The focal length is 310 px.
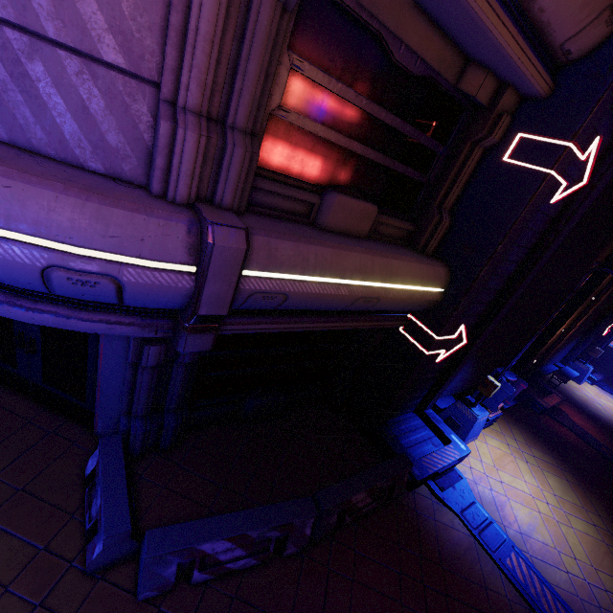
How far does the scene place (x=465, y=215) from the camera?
6027 millimetres

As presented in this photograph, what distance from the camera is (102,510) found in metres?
3.99

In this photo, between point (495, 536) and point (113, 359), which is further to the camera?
point (495, 536)

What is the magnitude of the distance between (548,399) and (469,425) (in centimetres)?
661

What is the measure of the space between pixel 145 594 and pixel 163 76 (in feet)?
19.9

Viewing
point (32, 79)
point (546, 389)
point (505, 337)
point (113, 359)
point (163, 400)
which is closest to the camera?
point (32, 79)

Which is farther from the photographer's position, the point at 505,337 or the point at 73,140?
the point at 505,337

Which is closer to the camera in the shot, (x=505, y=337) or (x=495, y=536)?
(x=495, y=536)

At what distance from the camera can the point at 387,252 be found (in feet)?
17.0

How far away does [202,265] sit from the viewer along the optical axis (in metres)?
3.21

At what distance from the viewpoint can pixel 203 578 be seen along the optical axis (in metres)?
4.35

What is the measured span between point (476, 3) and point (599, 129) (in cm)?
371

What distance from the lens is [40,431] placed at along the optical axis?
5.32 metres

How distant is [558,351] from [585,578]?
41.8ft

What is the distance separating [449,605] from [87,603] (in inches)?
221

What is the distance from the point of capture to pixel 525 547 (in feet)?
22.5

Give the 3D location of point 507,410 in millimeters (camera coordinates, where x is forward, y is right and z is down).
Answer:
(11656, 7631, 3952)

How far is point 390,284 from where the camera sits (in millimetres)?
5289

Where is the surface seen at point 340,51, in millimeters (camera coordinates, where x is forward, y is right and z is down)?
(3898, 432, -3247)

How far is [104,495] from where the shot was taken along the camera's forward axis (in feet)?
13.5

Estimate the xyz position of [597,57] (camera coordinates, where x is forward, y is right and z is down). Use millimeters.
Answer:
(4520, 4286, -3665)

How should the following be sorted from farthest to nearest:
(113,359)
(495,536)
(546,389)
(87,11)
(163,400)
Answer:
(546,389) → (495,536) → (163,400) → (113,359) → (87,11)

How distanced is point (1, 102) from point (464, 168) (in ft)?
21.3
